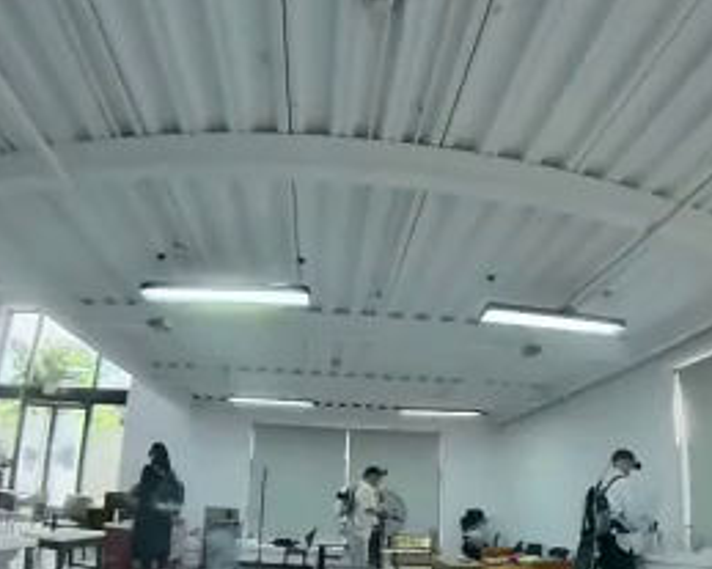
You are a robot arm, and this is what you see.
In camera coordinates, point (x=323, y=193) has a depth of 2.30 m.
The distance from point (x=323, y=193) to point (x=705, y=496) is 3.77 m.
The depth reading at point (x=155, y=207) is 2.33 m.
